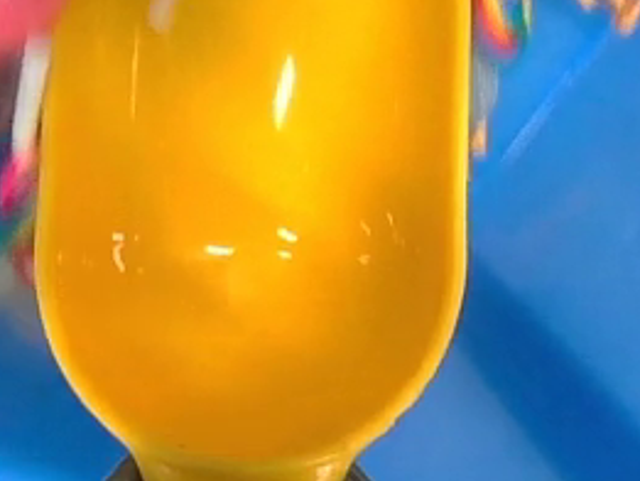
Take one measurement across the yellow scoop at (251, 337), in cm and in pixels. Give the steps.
True size ≈ 5.1 cm
Edges: (47, 333), (449, 342)
Size in the image = √((449 − 47)² + (342 − 333)²) = 402 px
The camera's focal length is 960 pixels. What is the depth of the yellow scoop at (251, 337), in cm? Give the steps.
Depth = focal length × true size ÷ size in the image = 960 × 5.1 ÷ 402 = 12.2 cm
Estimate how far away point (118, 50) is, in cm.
13.3
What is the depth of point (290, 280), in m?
0.126
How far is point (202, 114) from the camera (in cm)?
13.2
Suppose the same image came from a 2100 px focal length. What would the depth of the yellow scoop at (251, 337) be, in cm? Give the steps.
Depth = focal length × true size ÷ size in the image = 2100 × 5.1 ÷ 402 = 26.6 cm
